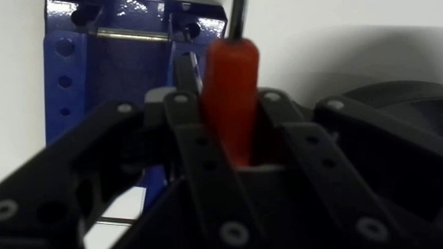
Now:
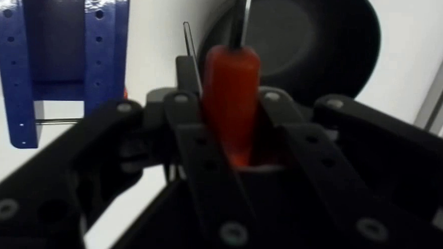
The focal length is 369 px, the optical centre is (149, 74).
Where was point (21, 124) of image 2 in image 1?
hidden
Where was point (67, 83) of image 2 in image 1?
hidden
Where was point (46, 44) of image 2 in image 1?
hidden
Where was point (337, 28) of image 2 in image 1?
out of view
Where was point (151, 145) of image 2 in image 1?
on the gripper
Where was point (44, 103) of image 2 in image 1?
hidden
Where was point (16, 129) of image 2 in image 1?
hidden
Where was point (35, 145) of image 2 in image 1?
hidden
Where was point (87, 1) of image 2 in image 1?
hidden
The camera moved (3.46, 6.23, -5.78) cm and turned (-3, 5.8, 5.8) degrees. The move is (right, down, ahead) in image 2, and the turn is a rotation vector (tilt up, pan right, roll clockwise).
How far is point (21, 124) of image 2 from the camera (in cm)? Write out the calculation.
In image 1: hidden, so can't triangulate
Estimated depth ~ 34.0 cm
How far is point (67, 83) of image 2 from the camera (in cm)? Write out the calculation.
In image 1: hidden, so can't triangulate
Estimated depth ~ 37.7 cm
